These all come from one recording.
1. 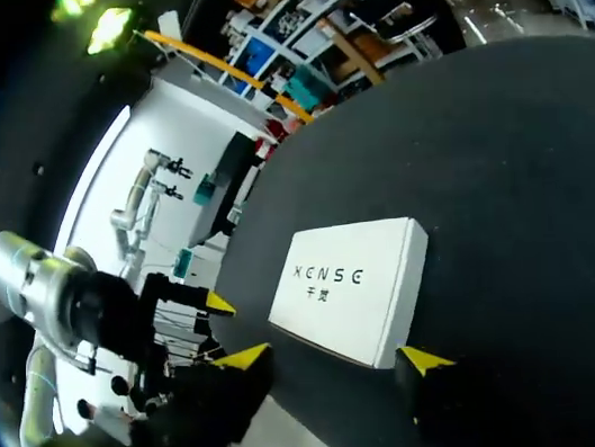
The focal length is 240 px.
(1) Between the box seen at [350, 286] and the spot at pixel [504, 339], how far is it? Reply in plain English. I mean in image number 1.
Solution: The distance is about 161 mm.
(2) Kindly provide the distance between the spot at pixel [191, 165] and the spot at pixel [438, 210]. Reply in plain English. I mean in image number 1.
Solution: Close to 3400 mm.
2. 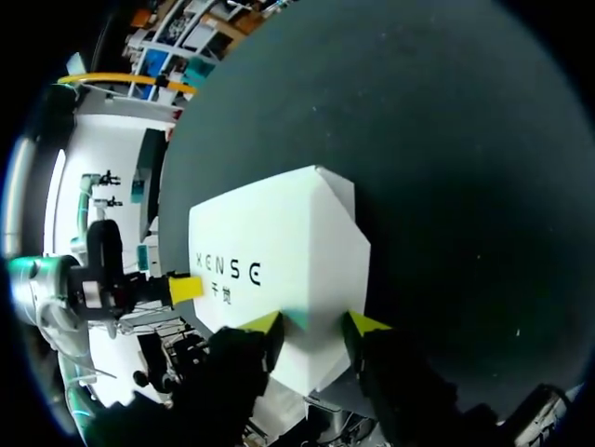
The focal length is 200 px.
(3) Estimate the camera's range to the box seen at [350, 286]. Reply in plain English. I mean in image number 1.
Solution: Estimated at 232 mm.
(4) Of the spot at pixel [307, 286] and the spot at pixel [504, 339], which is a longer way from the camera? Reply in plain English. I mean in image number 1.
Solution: It's the spot at pixel [307, 286].
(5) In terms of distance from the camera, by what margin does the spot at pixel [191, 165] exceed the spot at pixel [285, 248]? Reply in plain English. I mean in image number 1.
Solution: The spot at pixel [191, 165] is 2592 mm farther back.
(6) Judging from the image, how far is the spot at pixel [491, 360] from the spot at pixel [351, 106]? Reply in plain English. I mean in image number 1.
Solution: My estimate is 587 mm.
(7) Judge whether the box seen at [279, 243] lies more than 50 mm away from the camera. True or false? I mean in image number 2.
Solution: True.
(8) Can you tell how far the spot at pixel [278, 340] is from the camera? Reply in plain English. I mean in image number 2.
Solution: Somewhere near 93 mm.
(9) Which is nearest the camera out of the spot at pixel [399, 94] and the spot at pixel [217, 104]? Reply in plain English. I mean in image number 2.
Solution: The spot at pixel [399, 94] is in front.
